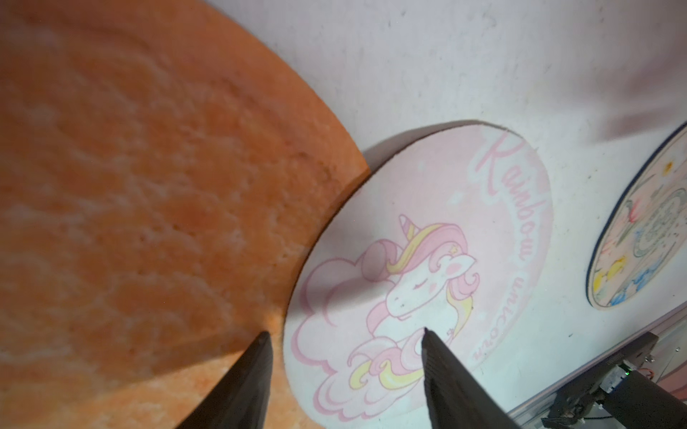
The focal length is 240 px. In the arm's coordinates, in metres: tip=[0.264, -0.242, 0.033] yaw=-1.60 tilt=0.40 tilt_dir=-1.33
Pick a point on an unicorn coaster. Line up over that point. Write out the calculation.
Unicorn coaster: at (428, 241)
Where the gripper would land: (329, 317)
Gap right in the image ≈ 0.052 m
Gap up in the image ≈ 0.027 m
Image right, in the arm's axes = (cos(yaw), sin(yaw)) = (cos(-1.60), sin(-1.60)) = (-0.029, -1.000)
Image up, in the arm's axes = (-sin(yaw), cos(yaw)) = (1.000, -0.029)
Move = gap right * image right + gap up * image up = 0.052 * (-0.029, -1.000) + 0.027 * (1.000, -0.029) = (0.025, -0.053) m
Goal = tip + move = (0.264, -0.242) + (0.025, -0.053) = (0.289, -0.295) m
Distance to move = sqrt(0.025^2 + (-0.053)^2) = 0.059 m
Lined up already (within 0.02 m)? 0.059 >= 0.02, so no
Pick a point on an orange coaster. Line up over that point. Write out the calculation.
Orange coaster: at (149, 186)
Where the gripper would land: (329, 317)
Gap right in the image ≈ -0.052 m
Gap up in the image ≈ 0.064 m
Image right, in the arm's axes = (cos(yaw), sin(yaw)) = (cos(-1.60), sin(-1.60)) = (-0.029, -1.000)
Image up, in the arm's axes = (-sin(yaw), cos(yaw)) = (1.000, -0.029)
Move = gap right * image right + gap up * image up = -0.052 * (-0.029, -1.000) + 0.064 * (1.000, -0.029) = (0.066, 0.050) m
Goal = tip + move = (0.264, -0.242) + (0.066, 0.050) = (0.330, -0.192) m
Distance to move = sqrt(0.066^2 + 0.050^2) = 0.083 m
Lined up already (within 0.02 m)? 0.083 >= 0.02, so no
